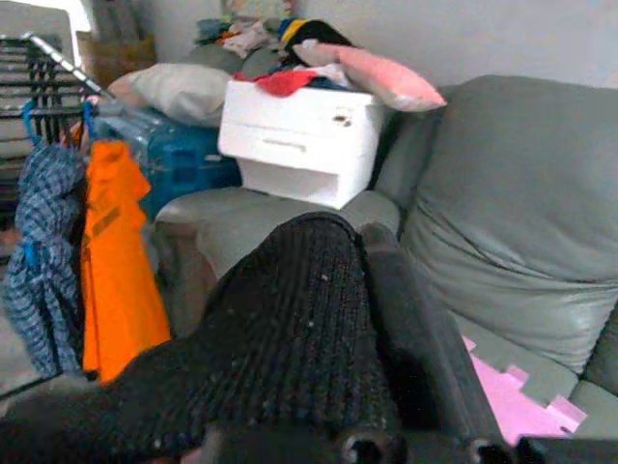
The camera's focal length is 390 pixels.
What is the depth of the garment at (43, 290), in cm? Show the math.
Real size: about 35.9 cm
Endpoints: (42, 376), (45, 144)
Size in pixels = sqrt((45 - 42)^2 + (376 - 144)^2) = 232 px
Depth = focal length * real size / size in pixels = 390 * 35.9 / 232 = 60.3 cm
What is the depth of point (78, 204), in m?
0.622
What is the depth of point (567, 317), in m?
0.805
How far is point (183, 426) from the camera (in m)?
0.068
